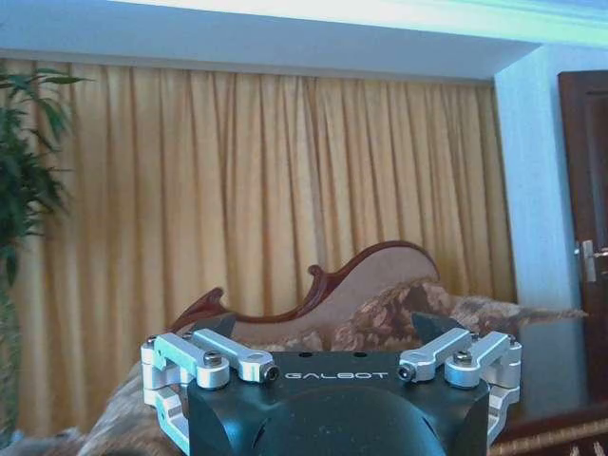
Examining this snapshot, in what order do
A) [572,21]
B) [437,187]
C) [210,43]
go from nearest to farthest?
[210,43], [572,21], [437,187]

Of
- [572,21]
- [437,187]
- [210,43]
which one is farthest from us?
[437,187]

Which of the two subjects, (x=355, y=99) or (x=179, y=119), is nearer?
(x=179, y=119)

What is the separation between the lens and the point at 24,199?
1.643 meters

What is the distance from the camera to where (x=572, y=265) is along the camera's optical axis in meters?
2.254

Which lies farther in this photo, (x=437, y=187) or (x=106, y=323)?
(x=437, y=187)

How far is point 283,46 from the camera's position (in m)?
2.245

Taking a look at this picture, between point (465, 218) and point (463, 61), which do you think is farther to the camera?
point (465, 218)

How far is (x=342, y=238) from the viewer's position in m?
2.791

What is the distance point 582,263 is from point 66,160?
3187 mm

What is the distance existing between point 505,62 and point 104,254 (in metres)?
2.997

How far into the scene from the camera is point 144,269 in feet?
7.907

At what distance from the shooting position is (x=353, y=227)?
9.318 feet

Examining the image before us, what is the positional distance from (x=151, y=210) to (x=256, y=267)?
783 millimetres

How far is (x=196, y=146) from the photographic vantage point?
8.348ft

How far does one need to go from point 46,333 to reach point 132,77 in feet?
5.568

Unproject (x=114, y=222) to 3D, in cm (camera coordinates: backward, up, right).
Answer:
(-237.4, 6.5, -121.8)

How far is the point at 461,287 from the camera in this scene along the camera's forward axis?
117.05 inches

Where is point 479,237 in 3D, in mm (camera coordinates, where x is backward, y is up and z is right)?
(-3125, -42, 1454)

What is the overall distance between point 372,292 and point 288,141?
4.182 ft

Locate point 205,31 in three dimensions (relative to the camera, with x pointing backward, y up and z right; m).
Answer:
(-2.021, 1.094, -0.544)

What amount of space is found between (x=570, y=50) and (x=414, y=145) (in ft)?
3.746

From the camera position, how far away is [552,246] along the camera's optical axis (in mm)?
2380
